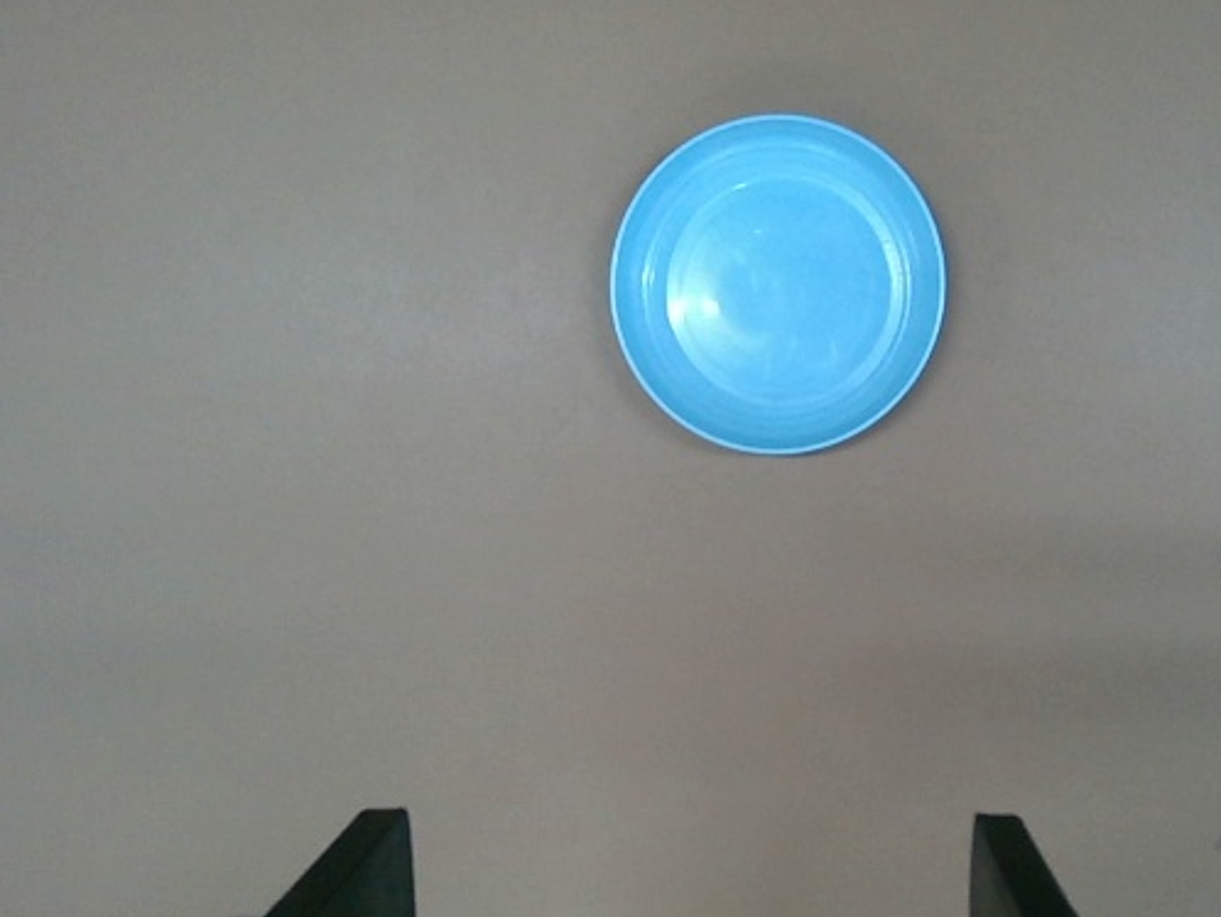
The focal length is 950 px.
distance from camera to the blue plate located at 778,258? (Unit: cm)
Roughly 58.2 centimetres.
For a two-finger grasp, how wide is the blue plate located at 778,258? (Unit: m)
Roughly 0.199 metres.
